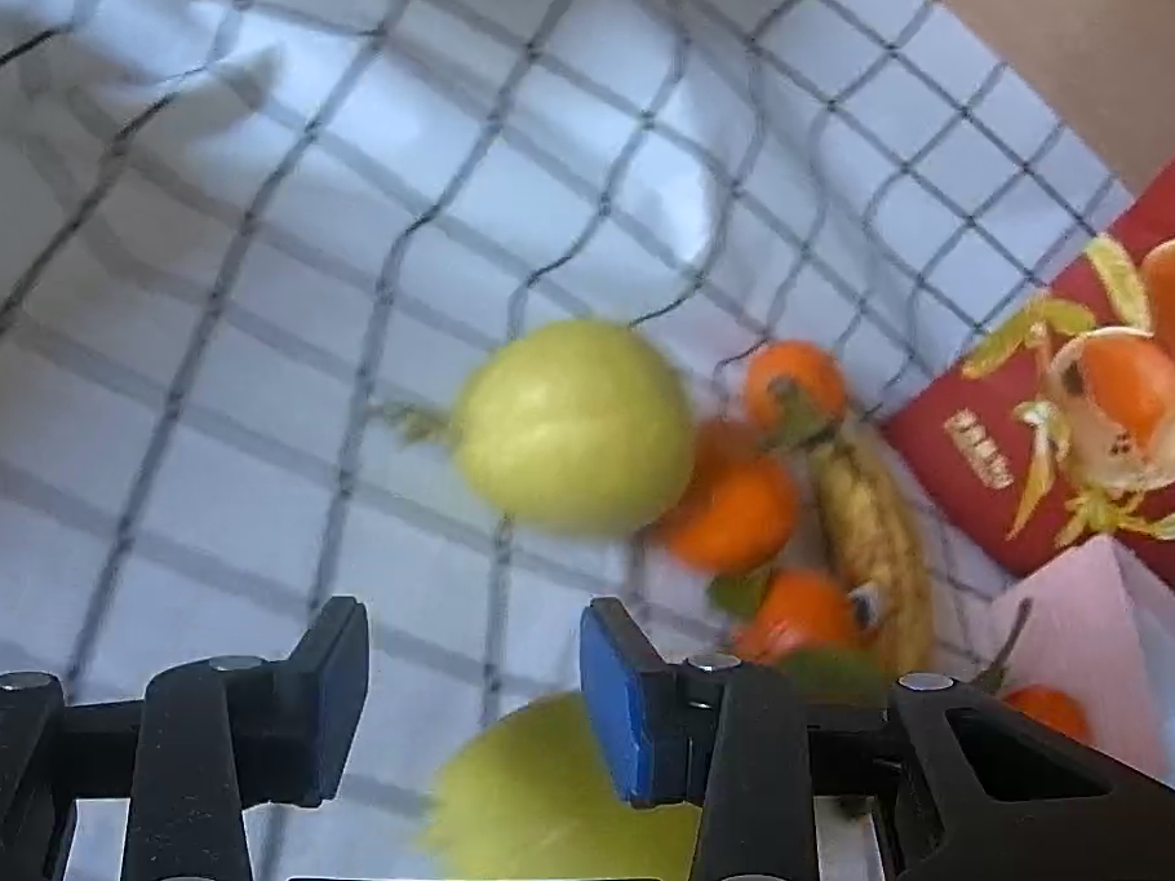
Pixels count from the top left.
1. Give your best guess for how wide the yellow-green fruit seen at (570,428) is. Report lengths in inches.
approx. 2.4 in
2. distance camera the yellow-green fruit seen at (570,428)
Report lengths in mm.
approx. 235 mm
